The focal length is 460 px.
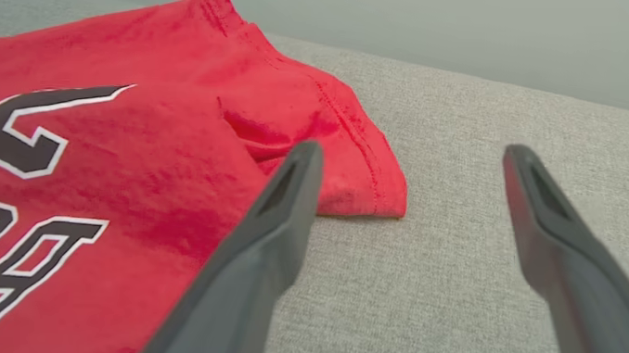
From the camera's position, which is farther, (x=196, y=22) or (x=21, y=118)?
(x=196, y=22)

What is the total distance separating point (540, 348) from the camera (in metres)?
0.202

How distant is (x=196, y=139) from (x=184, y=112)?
1.5 cm

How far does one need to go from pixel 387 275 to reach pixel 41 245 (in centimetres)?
15.5

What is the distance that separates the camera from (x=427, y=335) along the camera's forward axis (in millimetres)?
206

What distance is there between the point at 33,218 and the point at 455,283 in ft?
0.648

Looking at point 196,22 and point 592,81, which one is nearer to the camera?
point 196,22

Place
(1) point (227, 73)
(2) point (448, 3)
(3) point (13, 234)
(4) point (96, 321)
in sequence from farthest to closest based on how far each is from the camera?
(2) point (448, 3)
(1) point (227, 73)
(3) point (13, 234)
(4) point (96, 321)

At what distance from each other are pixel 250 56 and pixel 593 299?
27.9 cm

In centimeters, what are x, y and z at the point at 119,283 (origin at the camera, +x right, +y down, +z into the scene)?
(-8.1, 4.4, 21.6)

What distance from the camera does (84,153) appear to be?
0.742 feet

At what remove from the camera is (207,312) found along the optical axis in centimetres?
7.3

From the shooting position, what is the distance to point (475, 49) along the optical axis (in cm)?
55.2

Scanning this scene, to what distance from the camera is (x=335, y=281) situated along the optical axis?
8.76 inches

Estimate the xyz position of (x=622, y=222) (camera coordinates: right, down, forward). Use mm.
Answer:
(187, 30, 256)

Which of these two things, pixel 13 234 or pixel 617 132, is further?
pixel 617 132

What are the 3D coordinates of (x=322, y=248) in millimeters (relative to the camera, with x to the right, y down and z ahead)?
(5, 35, 235)

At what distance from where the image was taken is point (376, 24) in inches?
22.75

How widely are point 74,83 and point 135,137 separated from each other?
0.095 metres

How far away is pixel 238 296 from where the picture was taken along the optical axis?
0.250ft

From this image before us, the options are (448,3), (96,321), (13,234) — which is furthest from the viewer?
(448,3)

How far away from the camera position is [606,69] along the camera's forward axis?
0.507 m

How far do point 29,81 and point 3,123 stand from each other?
3.05 inches
